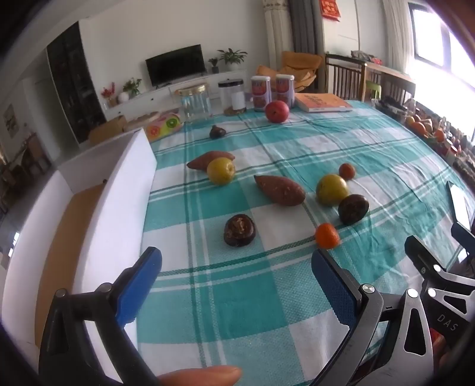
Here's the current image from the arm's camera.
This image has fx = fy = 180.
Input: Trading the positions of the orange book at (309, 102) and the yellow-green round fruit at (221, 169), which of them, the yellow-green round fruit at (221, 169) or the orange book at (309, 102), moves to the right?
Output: the yellow-green round fruit
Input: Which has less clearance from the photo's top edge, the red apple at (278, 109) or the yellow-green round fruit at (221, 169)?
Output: the red apple
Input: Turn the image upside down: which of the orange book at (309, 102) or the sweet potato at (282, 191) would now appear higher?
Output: the sweet potato
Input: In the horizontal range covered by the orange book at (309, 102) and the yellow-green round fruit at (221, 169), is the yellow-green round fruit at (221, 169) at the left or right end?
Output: left
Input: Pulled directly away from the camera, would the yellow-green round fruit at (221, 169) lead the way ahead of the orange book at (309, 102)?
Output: no
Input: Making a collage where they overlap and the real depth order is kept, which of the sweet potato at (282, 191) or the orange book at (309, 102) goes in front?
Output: the sweet potato
